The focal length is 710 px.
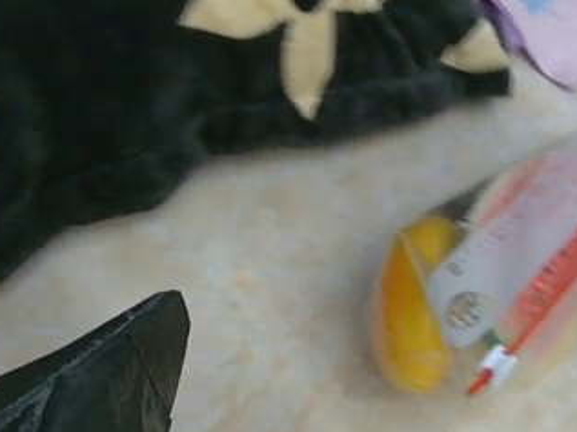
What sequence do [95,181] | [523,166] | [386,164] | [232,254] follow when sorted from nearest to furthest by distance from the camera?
[523,166] → [95,181] → [232,254] → [386,164]

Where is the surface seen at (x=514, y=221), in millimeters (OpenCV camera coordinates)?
(112, 3, 343)

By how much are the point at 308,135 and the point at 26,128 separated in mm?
185

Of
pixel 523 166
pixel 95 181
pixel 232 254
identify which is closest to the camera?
pixel 523 166

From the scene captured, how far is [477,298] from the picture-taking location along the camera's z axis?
0.32 m

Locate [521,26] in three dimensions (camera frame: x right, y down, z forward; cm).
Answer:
(21.0, -17.2, 62.1)

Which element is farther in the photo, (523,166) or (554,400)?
(554,400)

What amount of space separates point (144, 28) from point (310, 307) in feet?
0.69

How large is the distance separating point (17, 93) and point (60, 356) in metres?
0.31

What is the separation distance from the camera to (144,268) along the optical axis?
0.49 meters

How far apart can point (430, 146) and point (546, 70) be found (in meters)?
0.15

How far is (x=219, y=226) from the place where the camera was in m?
0.52

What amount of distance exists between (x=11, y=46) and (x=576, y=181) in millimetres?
291

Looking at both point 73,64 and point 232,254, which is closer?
point 73,64

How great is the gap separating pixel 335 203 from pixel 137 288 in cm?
15.4

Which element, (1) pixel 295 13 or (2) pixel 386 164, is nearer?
(1) pixel 295 13

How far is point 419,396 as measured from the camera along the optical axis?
470 mm

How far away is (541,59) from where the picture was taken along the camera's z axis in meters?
0.63

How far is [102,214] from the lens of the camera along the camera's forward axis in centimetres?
46.3

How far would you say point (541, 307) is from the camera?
0.951 ft

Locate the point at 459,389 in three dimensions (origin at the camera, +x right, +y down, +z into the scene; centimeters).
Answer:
(11.7, 11.8, 47.4)

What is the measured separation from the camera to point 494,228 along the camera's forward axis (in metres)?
0.35

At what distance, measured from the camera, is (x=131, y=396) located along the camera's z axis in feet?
0.41
